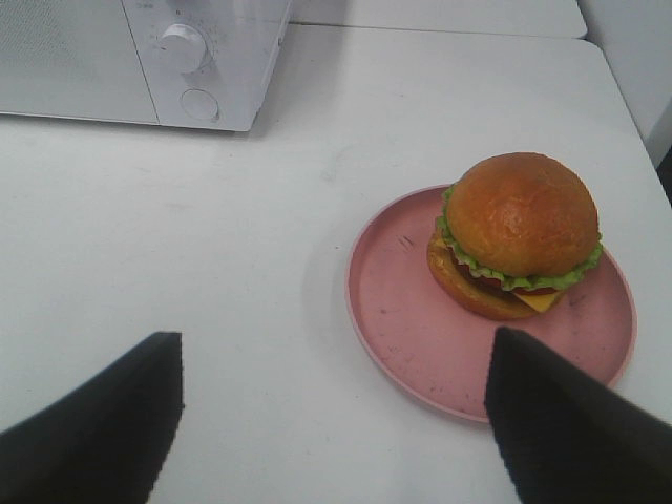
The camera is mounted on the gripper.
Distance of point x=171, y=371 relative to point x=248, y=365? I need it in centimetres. 28.1 centimetres
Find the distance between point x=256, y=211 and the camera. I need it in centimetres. 47.8 centimetres
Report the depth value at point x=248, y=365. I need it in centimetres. 38.0 centimetres
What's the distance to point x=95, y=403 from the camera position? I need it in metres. 0.084 metres
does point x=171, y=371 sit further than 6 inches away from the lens No
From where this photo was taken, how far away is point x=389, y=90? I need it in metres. 0.601 metres
